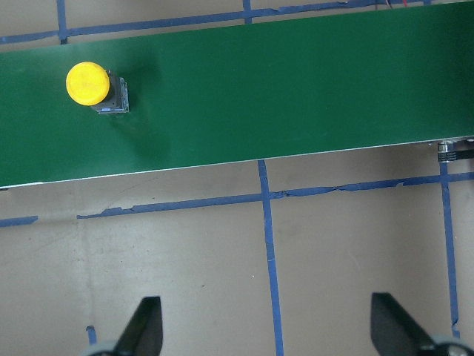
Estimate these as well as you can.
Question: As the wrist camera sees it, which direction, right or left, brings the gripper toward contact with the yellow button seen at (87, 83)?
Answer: Left.

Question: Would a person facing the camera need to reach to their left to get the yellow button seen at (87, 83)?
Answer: No.

